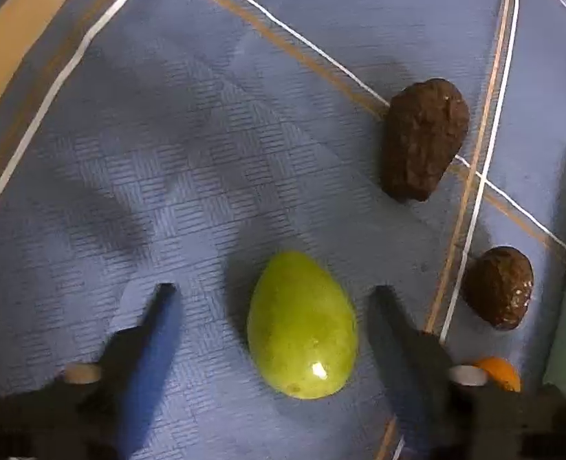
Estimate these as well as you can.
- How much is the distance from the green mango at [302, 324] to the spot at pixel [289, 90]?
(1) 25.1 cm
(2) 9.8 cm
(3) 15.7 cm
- (2)
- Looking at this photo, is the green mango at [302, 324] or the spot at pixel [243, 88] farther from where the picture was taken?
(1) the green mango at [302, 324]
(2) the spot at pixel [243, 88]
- (2)
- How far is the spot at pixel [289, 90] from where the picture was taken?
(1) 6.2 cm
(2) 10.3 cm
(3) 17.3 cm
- (3)
